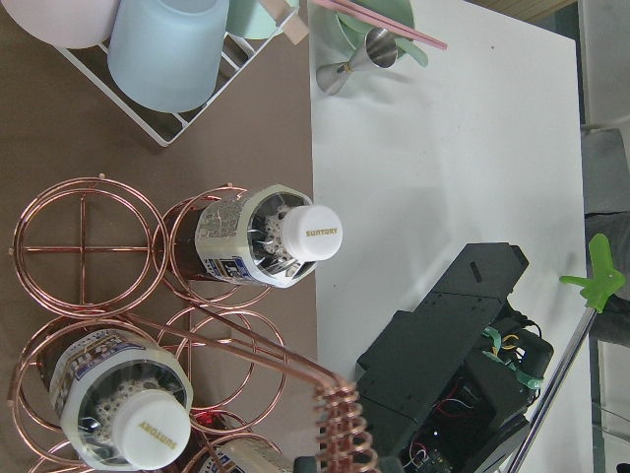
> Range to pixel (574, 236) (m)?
Roughly 0.903 meters from the viewpoint.
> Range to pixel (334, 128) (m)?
Roughly 0.626 meters from the viewpoint.
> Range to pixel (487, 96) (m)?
Roughly 0.788 meters from the viewpoint.
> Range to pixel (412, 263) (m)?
Roughly 0.689 meters from the viewpoint.
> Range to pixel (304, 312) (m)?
Roughly 0.479 meters from the viewpoint.
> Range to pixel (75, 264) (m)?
Roughly 0.376 meters from the viewpoint.
